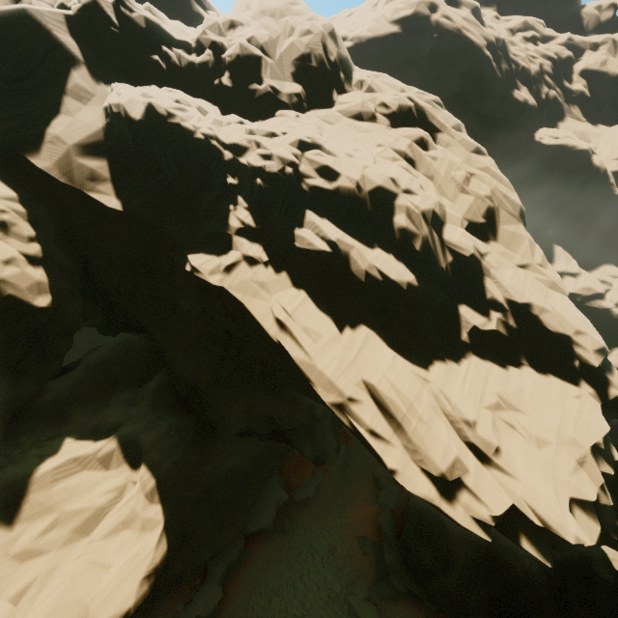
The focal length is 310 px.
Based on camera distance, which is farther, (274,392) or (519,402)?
(274,392)

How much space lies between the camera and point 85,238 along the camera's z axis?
15.2 meters

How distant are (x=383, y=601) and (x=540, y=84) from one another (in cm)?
7890

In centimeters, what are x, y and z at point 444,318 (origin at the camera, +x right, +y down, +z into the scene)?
(600, 41, 1366)

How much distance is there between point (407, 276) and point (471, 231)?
228 inches

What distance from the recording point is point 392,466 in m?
10.2

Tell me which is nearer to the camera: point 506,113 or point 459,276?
point 459,276

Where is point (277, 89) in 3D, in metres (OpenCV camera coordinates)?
(-1.88, -13.13, 18.47)

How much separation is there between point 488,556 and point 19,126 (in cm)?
3469

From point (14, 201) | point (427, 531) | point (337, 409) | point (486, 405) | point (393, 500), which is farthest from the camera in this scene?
point (393, 500)

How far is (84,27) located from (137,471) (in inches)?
894

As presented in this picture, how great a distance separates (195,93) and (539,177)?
56.7 metres

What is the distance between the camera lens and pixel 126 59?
57.0 feet

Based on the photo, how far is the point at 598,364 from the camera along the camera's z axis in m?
13.0

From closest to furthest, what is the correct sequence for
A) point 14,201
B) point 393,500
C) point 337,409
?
point 337,409
point 14,201
point 393,500

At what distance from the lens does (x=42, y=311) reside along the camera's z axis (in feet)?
42.0

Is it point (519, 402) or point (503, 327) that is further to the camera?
point (503, 327)

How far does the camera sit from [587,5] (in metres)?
66.4

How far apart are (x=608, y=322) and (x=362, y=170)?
51960 millimetres

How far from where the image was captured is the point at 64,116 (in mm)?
14648

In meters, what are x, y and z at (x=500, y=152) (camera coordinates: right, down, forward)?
(31.83, -26.06, 51.31)

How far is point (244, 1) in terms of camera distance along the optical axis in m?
22.5

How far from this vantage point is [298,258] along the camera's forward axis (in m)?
14.1
